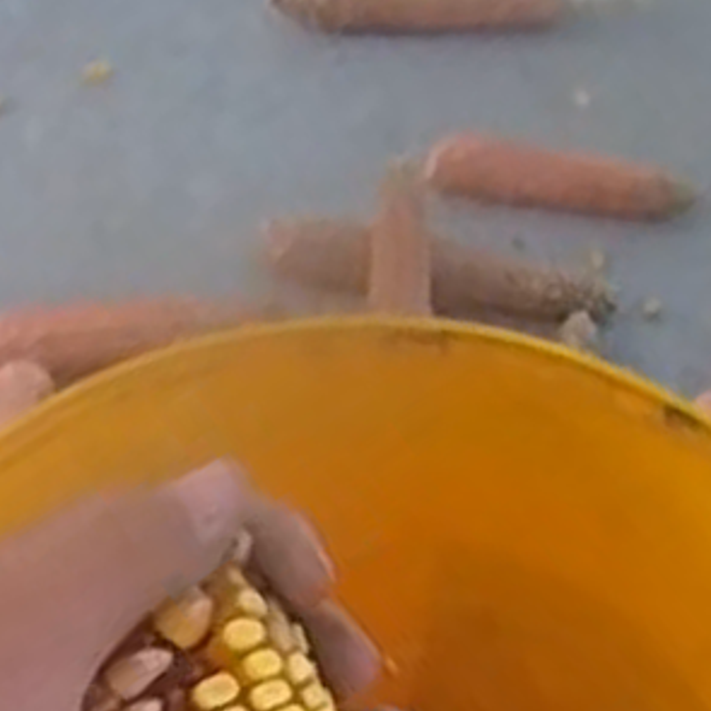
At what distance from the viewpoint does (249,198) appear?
35.28 inches

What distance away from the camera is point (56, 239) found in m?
0.870

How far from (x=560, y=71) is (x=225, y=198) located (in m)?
0.199

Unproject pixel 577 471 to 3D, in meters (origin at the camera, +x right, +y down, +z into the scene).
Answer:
(0.063, 0.033, 0.502)

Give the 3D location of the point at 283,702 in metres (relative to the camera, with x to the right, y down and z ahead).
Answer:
(-0.012, 0.058, 0.297)

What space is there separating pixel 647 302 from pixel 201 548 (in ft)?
1.996

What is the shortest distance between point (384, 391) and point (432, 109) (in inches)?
18.16

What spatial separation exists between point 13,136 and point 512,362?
0.493m

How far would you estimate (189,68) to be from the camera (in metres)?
0.933

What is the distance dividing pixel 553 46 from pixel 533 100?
37 millimetres

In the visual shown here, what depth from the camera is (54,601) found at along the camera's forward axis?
0.933ft

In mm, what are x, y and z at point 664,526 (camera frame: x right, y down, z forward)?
(88, 49, 503)

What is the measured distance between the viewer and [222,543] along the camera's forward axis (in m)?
0.306

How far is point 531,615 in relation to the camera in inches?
23.14

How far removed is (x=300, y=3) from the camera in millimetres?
953

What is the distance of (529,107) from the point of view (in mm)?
936

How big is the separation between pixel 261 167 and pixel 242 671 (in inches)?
24.75

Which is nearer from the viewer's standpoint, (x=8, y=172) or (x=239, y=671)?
(x=239, y=671)

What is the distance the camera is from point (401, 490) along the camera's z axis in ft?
1.769

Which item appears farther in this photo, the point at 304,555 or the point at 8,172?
the point at 8,172
